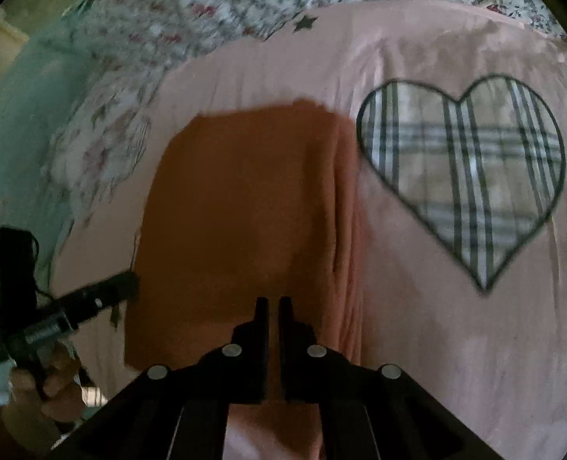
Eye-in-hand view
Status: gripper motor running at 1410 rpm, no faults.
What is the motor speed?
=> The gripper motor is running at 1410 rpm.
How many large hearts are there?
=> There is one large heart.
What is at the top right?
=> A plaid heart
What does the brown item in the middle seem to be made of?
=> It seems to be made of soft fabric.
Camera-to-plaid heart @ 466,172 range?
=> 13.8 cm
